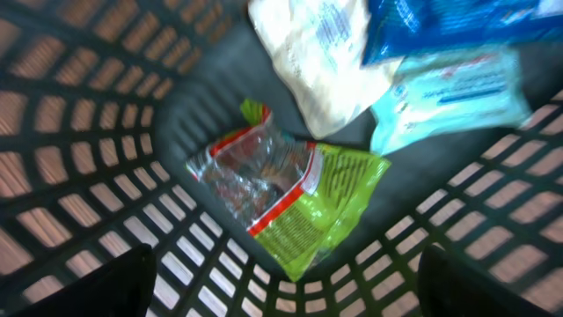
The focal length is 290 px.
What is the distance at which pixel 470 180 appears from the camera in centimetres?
23.5

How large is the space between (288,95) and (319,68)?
0.05 meters

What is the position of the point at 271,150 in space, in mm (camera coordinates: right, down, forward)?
(-9, -8, 240)

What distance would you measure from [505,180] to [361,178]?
104 millimetres

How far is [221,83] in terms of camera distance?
10.57 inches

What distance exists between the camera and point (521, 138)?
0.23 metres

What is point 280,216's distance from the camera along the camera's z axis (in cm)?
24.6

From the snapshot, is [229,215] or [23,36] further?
[229,215]

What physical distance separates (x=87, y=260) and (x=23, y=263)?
28 mm

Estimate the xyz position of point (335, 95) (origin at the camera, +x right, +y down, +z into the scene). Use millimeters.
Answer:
(43, -52, 232)

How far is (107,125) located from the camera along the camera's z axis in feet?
0.68

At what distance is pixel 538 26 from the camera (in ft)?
0.69

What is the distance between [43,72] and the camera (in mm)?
146

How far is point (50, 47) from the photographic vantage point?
139 mm

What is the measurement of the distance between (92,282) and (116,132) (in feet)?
0.59

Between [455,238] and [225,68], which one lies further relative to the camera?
[225,68]

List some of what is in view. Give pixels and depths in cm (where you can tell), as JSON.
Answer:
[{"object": "green-and-clear packet", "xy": [290, 198]}, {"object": "pale blue packet", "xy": [453, 88], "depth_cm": 22.7}, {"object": "darker blue packet", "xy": [449, 22], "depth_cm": 19.0}, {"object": "white packet", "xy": [317, 62], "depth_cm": 22.4}]

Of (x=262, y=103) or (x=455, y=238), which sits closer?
(x=455, y=238)
